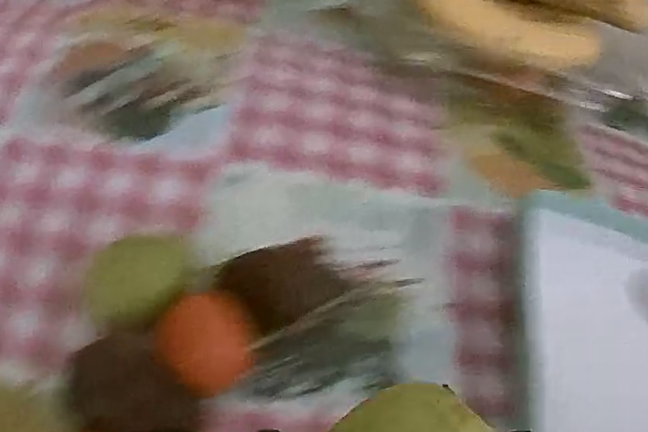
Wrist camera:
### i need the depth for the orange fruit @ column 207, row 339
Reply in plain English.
Measured from the camera, the orange fruit @ column 207, row 339 is 20.3 cm away.

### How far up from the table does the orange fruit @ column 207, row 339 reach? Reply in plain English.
The orange fruit @ column 207, row 339 stands 3.2 cm high.

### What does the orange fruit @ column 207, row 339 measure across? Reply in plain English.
The span of the orange fruit @ column 207, row 339 from edge to edge is 3.8 cm.

